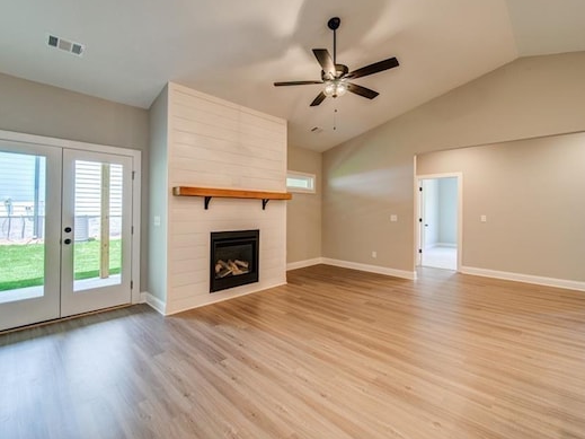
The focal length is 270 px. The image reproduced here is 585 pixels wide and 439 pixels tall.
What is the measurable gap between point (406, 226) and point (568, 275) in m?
2.78

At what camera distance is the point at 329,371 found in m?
2.31

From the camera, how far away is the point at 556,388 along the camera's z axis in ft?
6.98

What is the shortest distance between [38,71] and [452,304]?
6016mm

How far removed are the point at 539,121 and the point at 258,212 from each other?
14.4ft

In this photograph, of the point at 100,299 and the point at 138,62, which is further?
the point at 100,299

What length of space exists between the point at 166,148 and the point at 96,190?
1.10 meters

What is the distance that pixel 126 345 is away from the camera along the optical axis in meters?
2.70

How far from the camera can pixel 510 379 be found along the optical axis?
87.9 inches

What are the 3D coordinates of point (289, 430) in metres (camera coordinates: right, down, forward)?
(-0.02, 1.31, 1.71)

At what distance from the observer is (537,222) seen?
5.16 meters

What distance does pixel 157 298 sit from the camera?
3.68m

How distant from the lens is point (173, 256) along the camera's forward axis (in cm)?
349

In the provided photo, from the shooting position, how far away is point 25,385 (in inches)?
82.1

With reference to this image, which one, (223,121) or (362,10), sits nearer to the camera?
(362,10)

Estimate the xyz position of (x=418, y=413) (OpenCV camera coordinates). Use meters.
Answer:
(0.85, 1.30, 1.86)

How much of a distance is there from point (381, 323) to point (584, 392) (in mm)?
1641

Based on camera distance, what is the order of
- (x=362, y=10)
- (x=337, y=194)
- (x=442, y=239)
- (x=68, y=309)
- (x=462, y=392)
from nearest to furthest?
(x=462, y=392), (x=362, y=10), (x=68, y=309), (x=337, y=194), (x=442, y=239)

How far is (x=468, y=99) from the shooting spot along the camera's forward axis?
14.7ft

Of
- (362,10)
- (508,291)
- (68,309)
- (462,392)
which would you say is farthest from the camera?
(508,291)

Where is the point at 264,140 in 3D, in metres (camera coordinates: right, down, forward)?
(-0.49, -1.37, 4.55)

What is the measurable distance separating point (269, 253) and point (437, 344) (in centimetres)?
281
